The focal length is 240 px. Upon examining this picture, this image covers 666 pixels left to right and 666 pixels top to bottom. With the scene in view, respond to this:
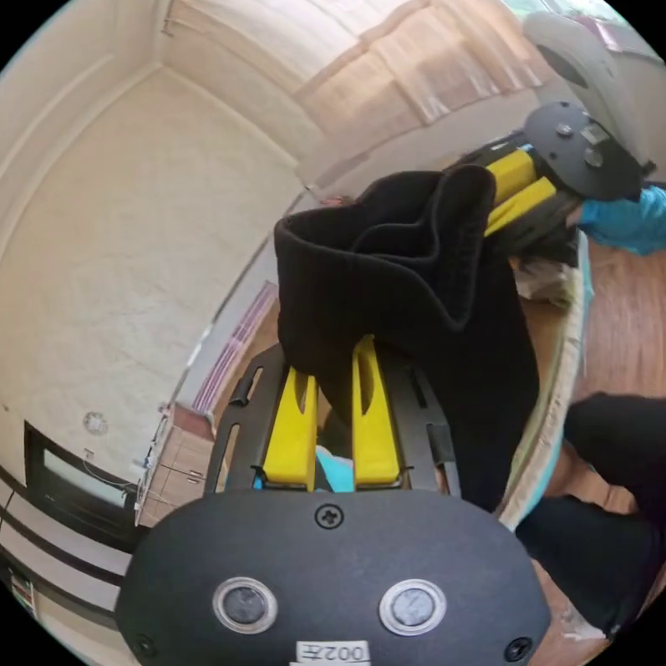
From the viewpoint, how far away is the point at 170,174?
4.691ft

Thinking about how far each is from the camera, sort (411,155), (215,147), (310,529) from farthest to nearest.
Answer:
(215,147)
(411,155)
(310,529)

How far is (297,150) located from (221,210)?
3.054 feet

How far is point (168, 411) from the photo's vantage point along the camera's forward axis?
1.659 m

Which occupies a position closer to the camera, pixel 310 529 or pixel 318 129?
pixel 310 529

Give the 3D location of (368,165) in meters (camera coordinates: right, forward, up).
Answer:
(0.276, 1.567, 1.315)

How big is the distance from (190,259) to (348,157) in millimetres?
1535

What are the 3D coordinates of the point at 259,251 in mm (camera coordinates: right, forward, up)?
(-665, 2002, 737)

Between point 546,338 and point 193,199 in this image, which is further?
point 193,199

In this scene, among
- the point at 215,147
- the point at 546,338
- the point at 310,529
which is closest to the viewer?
the point at 310,529

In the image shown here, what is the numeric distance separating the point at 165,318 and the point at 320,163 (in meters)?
1.883

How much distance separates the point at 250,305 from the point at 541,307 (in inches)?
79.48

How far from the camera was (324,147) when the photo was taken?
1.626 metres

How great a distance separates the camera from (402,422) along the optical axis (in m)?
0.073

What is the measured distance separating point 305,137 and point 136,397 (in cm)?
266.6

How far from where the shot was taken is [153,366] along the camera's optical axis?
160.0 cm

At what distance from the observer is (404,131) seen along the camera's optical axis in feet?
3.851

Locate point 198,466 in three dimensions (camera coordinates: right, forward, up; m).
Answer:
(-1.062, 1.508, -1.047)

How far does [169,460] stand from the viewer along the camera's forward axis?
4.592ft

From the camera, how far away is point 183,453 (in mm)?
1449

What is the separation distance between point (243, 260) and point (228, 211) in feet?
1.504

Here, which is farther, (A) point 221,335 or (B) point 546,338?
(A) point 221,335

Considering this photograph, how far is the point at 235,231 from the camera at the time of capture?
6.082 feet
